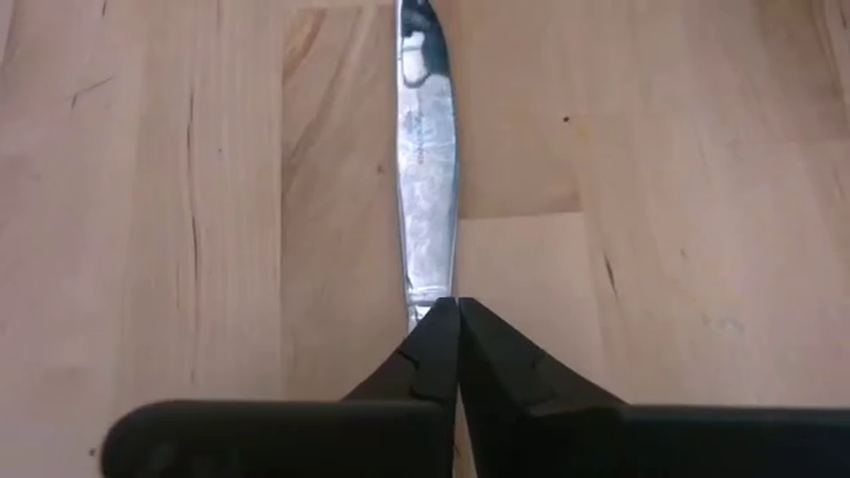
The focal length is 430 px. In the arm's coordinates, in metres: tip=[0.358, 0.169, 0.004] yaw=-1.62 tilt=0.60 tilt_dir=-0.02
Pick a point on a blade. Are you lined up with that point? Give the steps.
Blade: at (426, 146)
Where the gripper would land if lowered straight down: (459, 319)
Gap right in the image ≈ -0.010 m
Gap up in the image ≈ 0.052 m
Image right, in the arm's axes = (cos(yaw), sin(yaw)) = (cos(-1.62), sin(-1.62)) = (-0.049, -0.999)
Image up, in the arm's axes = (-sin(yaw), cos(yaw)) = (0.999, -0.049)
Move = gap right * image right + gap up * image up = -0.010 * (-0.049, -0.999) + 0.052 * (0.999, -0.049) = (0.052, 0.007) m
New position = tip + move = (0.358, 0.169) + (0.052, 0.007) = (0.410, 0.176) m
Length of the move = sqrt(0.052^2 + 0.007^2) = 0.052 m
Lined up (within 0.02 m)? 0.052 >= 0.02, so no
